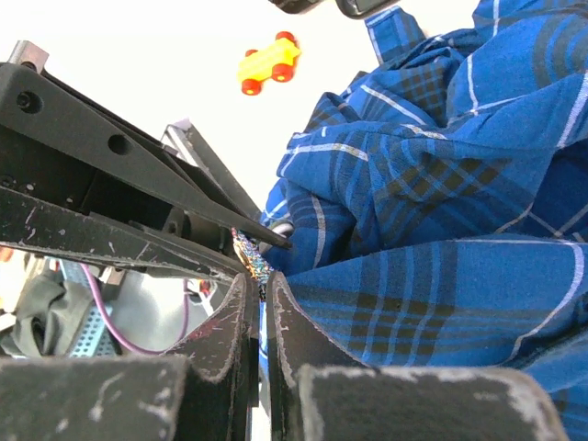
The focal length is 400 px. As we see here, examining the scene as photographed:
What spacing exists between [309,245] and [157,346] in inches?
22.12

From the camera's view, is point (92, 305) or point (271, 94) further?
point (92, 305)

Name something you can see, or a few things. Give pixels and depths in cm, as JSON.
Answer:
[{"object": "brooch", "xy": [252, 257], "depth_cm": 15.7}, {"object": "yellow toy car", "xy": [269, 60], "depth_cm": 53.2}]

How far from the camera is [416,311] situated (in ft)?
0.546

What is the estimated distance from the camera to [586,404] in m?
0.252

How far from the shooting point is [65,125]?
0.138 m

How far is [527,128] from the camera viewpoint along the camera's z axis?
176 millimetres

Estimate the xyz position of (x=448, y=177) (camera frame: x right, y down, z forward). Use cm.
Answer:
(6.7, -1.9, 17.7)

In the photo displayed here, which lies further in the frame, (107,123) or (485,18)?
(485,18)

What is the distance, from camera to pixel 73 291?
72.5 centimetres

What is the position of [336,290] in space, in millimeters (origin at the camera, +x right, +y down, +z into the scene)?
(17, 29, 166)

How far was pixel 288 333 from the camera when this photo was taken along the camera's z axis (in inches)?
3.41

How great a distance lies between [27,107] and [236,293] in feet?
0.331

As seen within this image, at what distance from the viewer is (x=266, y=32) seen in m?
0.592

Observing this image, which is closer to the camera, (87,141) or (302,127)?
(87,141)

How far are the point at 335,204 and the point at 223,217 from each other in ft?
0.186

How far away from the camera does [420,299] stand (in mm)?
165

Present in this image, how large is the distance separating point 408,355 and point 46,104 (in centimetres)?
17.2
